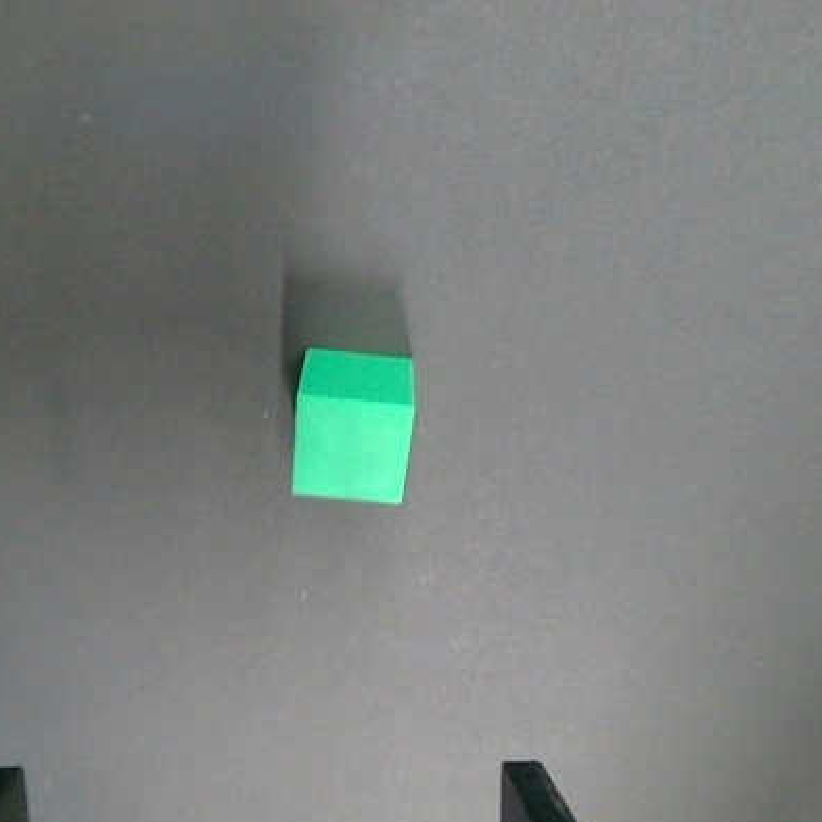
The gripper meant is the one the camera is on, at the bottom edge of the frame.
How far should I advance the hand so its fingertips are level with the green cube located at column 356, row 396? Report lengths in mm.
About 84 mm.
Quick one: lateral offset from the jaws to the green cube located at column 356, row 396? Report lengths in mm.
Roughly 22 mm to the right for the green cube located at column 356, row 396.
For the gripper to line up with the green cube located at column 356, row 396, what vertical move in the gripper's frame is needed? Report lengths in mm.
I'd say 89 mm up.
